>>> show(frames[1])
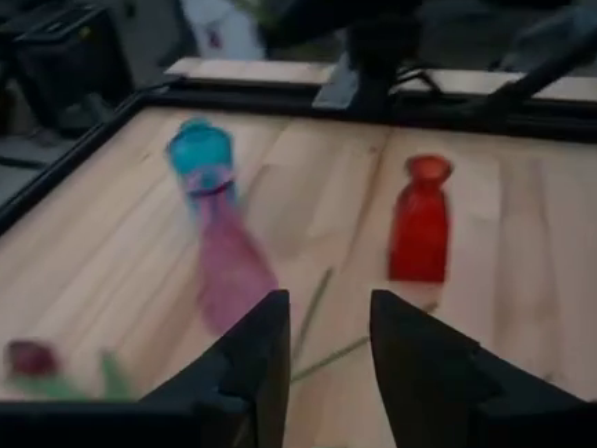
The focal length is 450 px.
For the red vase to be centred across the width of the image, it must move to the left.
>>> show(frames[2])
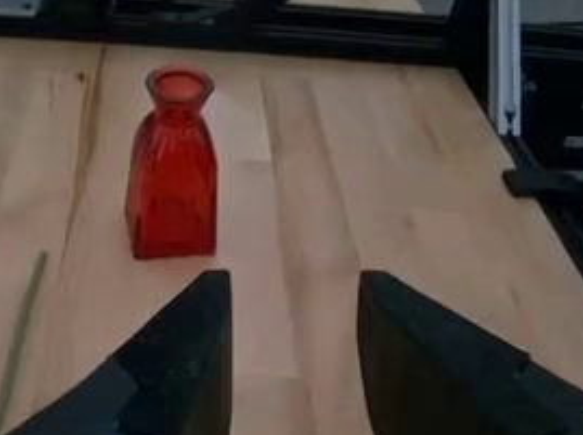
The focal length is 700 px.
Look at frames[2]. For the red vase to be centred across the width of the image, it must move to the right.
